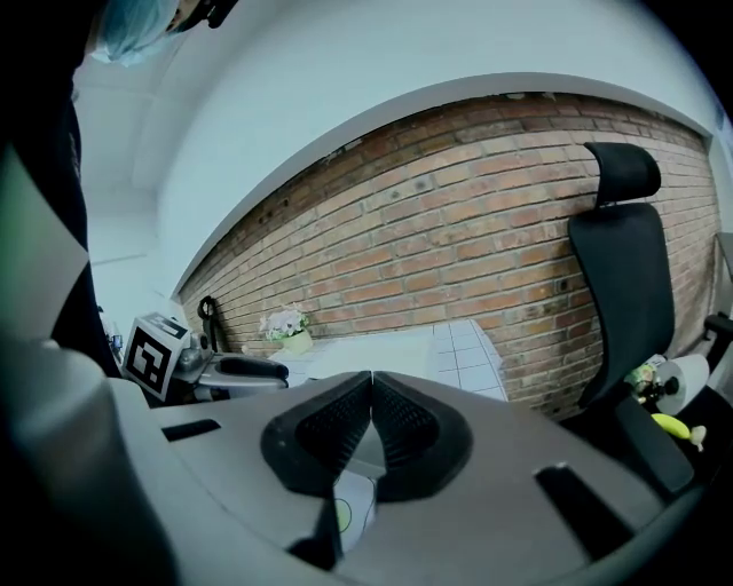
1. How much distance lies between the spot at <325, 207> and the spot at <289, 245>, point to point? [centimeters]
24.3 cm
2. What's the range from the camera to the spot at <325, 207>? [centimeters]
60.9 cm
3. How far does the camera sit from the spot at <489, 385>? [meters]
0.242 m
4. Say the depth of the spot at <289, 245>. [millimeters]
710 mm
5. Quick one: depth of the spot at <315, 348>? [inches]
25.5 in
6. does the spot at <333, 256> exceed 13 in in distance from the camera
yes
